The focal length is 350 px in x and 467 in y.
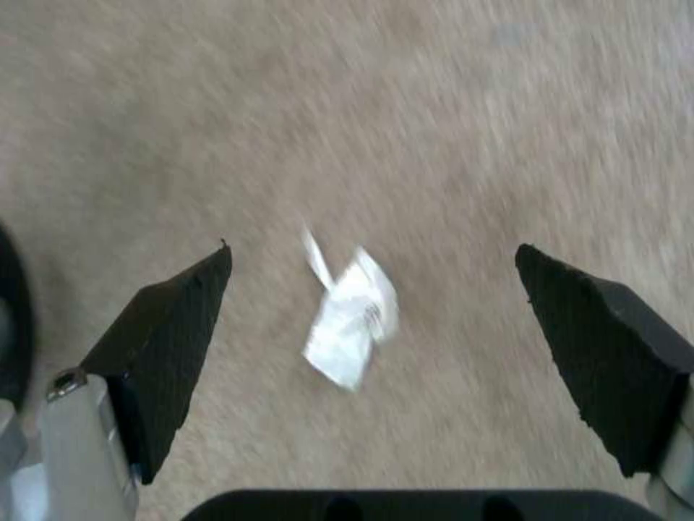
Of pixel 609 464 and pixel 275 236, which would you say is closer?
pixel 609 464

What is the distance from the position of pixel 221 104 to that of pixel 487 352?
302 millimetres

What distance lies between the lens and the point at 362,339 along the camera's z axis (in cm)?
27.7

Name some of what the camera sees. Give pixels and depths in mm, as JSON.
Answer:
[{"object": "small crumpled paper", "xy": [350, 322], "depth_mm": 277}]

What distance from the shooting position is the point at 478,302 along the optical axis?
10.50 inches

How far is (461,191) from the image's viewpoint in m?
0.282

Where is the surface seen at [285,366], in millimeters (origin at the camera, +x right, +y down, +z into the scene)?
(-53, 69, 299)

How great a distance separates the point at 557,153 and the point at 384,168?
0.133 meters

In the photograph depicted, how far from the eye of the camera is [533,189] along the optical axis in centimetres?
26.8

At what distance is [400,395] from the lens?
272 mm

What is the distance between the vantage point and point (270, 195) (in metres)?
0.326

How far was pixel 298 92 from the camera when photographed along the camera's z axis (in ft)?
1.095

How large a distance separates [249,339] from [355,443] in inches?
4.49

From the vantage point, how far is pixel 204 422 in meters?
0.310

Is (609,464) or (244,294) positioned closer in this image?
(609,464)

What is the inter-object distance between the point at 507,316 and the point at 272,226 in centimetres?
20.4

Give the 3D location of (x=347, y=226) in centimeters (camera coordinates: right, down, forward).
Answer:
(0.0, -2.1, 30.2)
